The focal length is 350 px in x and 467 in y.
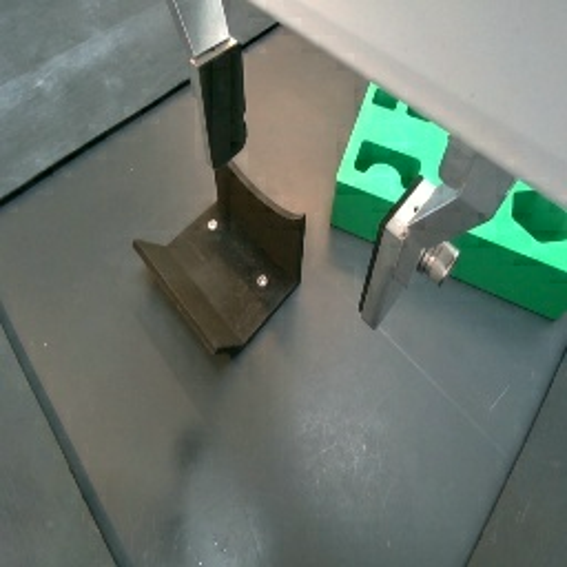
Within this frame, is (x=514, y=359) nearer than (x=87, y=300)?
Yes

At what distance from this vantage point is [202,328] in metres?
0.283

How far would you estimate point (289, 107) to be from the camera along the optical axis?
1.531ft

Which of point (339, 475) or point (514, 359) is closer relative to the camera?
point (339, 475)

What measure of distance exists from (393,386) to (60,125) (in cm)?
43.3

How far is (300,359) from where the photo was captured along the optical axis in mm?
311

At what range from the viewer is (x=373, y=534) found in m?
0.252

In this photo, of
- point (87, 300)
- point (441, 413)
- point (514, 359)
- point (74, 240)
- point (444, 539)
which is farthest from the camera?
point (74, 240)

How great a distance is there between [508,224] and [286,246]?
0.203m

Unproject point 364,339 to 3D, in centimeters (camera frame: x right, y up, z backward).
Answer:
(8.1, -3.9, -32.0)

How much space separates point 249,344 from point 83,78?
13.13 inches

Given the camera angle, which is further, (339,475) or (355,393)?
(355,393)

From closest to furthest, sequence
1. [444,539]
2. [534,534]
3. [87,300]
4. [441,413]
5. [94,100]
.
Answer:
[534,534] → [444,539] → [441,413] → [87,300] → [94,100]

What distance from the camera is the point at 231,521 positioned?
25.6 centimetres

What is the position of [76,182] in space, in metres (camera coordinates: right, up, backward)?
(-0.237, 0.089, -0.406)

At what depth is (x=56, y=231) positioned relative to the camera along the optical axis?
0.373 meters

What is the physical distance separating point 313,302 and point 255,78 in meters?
0.291

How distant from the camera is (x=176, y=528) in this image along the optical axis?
0.833 ft

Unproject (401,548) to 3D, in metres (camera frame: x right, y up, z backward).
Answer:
(0.091, -0.144, -0.248)

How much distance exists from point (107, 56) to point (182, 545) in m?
0.432

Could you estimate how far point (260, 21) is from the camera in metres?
0.541

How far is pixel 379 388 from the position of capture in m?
0.299

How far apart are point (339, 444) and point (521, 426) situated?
0.153 meters
